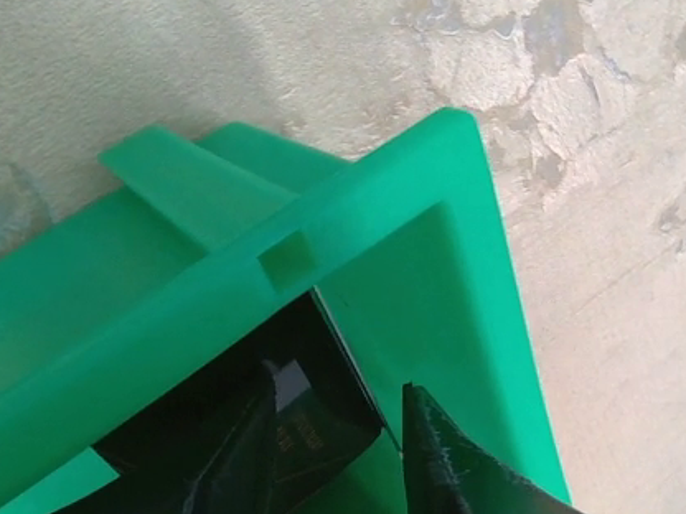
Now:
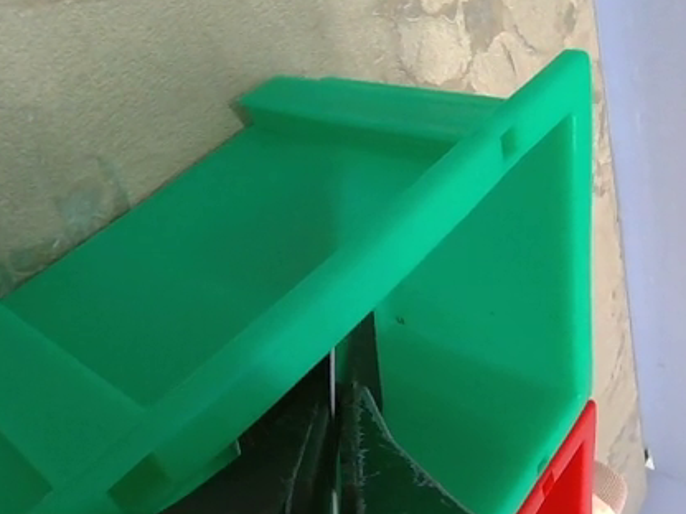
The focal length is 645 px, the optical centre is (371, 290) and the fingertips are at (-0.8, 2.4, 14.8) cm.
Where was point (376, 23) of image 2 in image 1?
[395, 35]
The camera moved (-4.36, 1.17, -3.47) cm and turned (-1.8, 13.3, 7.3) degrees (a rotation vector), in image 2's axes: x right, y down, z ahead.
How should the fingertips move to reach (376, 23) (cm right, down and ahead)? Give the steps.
Same point in image 1: (395, 35)
Lens distortion: small
Corrected for the turn = (395, 35) rotated by (1.8, -13.3, -7.3) degrees = (208, 13)
Parallax in x = 208 - 376 = -168 px
Pixels from centre = 208 - 371 = -163 px
Depth = (focal length * move right - pixels from centre * move ahead) / parallax = (645 * (-4.36) - (-163) * (-3.47)) / (-168) = (-2812.2 - 565.61) / (-168) = -3377.81 / (-168) = 20.1 cm
Right of the camera = (x - centre x) * depth / focal length = (376 - 371) * 20.1 / 645 = 0.2 cm
Down from the camera = (y - centre y) * depth / focal length = (23 - 290) * 20.1 / 645 = -8.3 cm
From the fingertips = (right, down, depth) - fingertips = (0.2, -8.3, 20.1) - (-0.8, 2.4, 14.8) = (1.0, -10.7, 5.3) cm
Between the fingers? no
